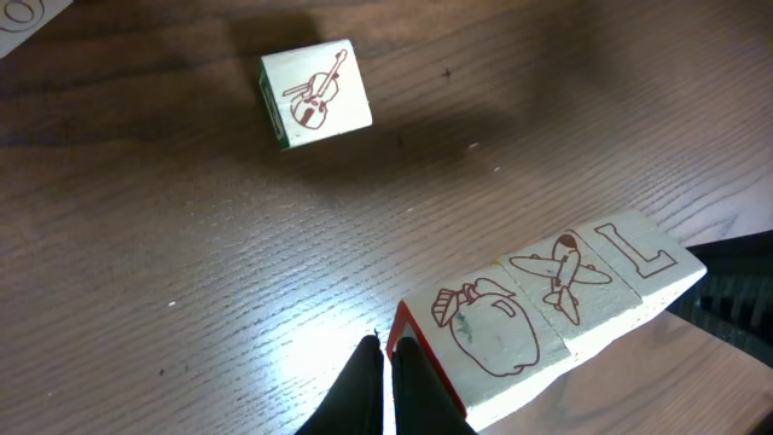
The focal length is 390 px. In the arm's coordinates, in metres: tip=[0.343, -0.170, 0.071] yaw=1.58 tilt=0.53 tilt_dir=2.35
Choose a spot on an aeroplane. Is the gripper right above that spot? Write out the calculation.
Aeroplane: at (562, 277)
Where the gripper would land: (315, 279)
Error right in the picture ≈ 0.046 m
Error up in the picture ≈ 0.018 m
Picture right, in the arm's axes = (cos(yaw), sin(yaw)) = (cos(1.58), sin(1.58)) = (-0.009, 1.000)
Picture up, in the arm's axes = (-sin(yaw), cos(yaw)) = (-1.000, -0.009)
Move = error right · picture right + error up · picture up = 0.046 · (-0.009, 1.000) + 0.018 · (-1.000, -0.009) = (-0.018, 0.046) m
New position = tip + move = (0.343, -0.170) + (-0.018, 0.046) = (0.325, -0.124) m
Length of the move = √((-0.018)² + 0.046²) = 0.049 m
Lined up (within 0.02 m)? 0.049 ≥ 0.02, so no
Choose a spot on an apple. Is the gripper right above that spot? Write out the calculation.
Apple: at (490, 332)
Where the gripper would land: (315, 279)
Error right in the picture ≈ 0.020 m
Error up in the picture ≈ 0.009 m (measured in the arm's xy plane; from this camera angle, the point appears below the landing spot)
Picture right, in the arm's axes = (cos(yaw), sin(yaw)) = (cos(1.58), sin(1.58)) = (-0.009, 1.000)
Picture up, in the arm's axes = (-sin(yaw), cos(yaw)) = (-1.000, -0.009)
Move = error right · picture right + error up · picture up = 0.020 · (-0.009, 1.000) + 0.009 · (-1.000, -0.009) = (-0.009, 0.020) m
New position = tip + move = (0.343, -0.170) + (-0.009, 0.020) = (0.334, -0.150) m
Length of the move = √((-0.009)² + 0.020²) = 0.022 m
Lined up (within 0.02 m)? 0.022 ≥ 0.02, so no
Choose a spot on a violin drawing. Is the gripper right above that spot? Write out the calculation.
Violin drawing: at (317, 93)
Where the gripper would land: (315, 279)
Error right in the picture ≈ -0.005 m
Error up in the picture ≈ 0.071 m
Picture right, in the arm's axes = (cos(yaw), sin(yaw)) = (cos(1.58), sin(1.58)) = (-0.009, 1.000)
Picture up, in the arm's axes = (-sin(yaw), cos(yaw)) = (-1.000, -0.009)
Move = error right · picture right + error up · picture up = -0.005 · (-0.009, 1.000) + 0.071 · (-1.000, -0.009) = (-0.071, -0.006) m
New position = tip + move = (0.343, -0.170) + (-0.071, -0.006) = (0.272, -0.176) m
Length of the move = √((-0.071)² + (-0.006)²) = 0.071 m
Lined up (within 0.02 m)? 0.071 ≥ 0.02, so no
